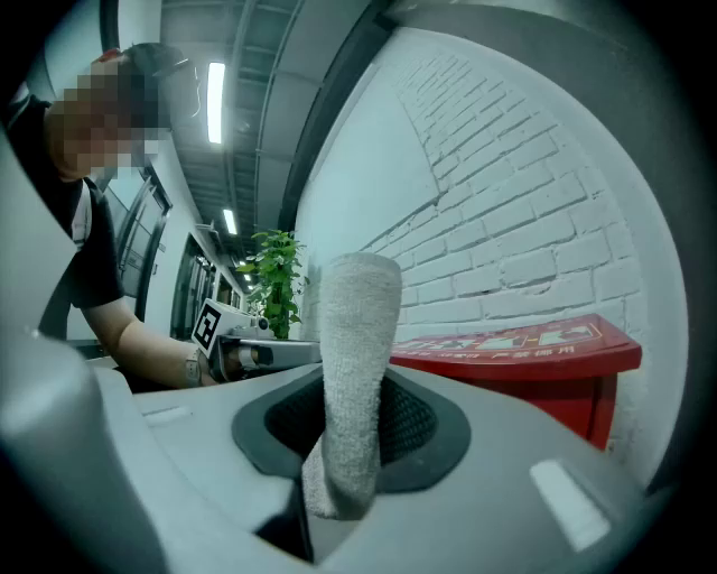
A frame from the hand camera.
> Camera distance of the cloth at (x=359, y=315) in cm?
7.8
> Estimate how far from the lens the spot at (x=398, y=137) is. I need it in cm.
65.0
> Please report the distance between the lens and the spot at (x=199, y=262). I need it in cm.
407.9
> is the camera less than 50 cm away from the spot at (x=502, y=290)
yes
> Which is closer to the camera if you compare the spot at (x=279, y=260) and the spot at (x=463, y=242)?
spot at (x=463, y=242)
